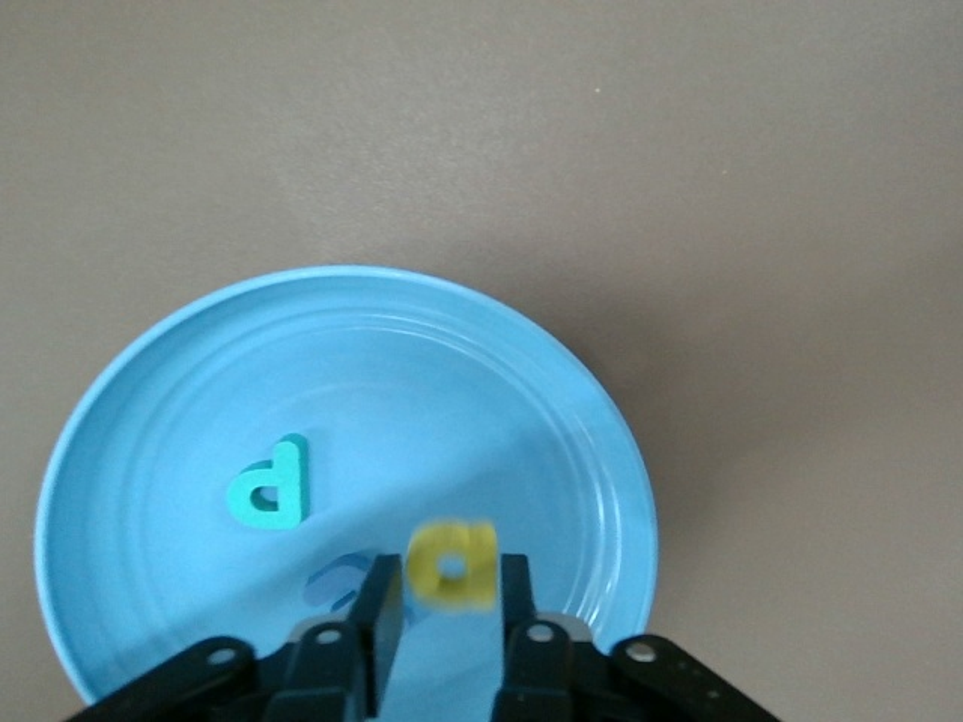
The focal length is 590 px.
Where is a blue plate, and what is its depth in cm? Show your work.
Location: (432, 405)
Endpoints: (41, 500), (633, 440)
Apparent size = √((633 - 41)² + (500 - 440)²) = 595 px
Real size ≈ 18.0 cm
Distance from the camera = focal length · real size / apparent size = 590 · 18.0 / 595 = 17.8 cm
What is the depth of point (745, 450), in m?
0.219
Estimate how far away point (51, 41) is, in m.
0.177
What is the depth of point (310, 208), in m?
0.192
